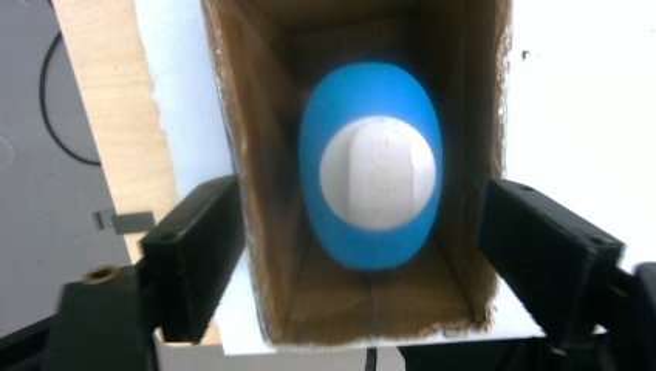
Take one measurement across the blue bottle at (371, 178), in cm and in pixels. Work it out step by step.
Real span ≈ 7.6 cm
Edge pixels: (371, 62), (371, 269)
Span in the image = 269 - 62 = 207 px
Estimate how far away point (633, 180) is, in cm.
27.3
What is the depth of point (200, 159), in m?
0.302
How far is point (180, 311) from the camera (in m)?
0.073
